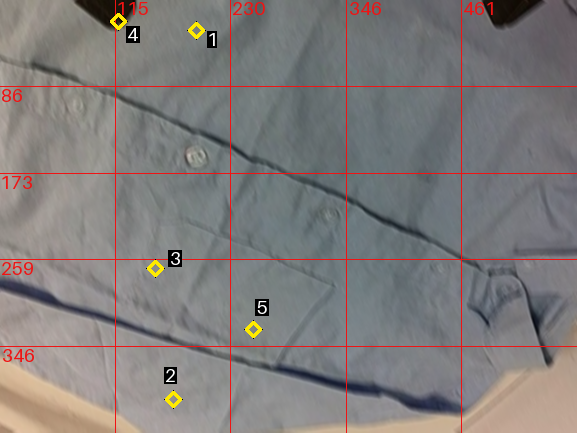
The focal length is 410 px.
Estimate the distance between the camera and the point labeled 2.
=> approx. 0.363 metres
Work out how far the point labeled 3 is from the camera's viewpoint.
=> approx. 0.285 metres
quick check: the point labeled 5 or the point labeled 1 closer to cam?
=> the point labeled 1
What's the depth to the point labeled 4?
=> approx. 0.090 metres
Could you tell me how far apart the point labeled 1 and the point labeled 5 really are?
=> approx. 0.216 metres
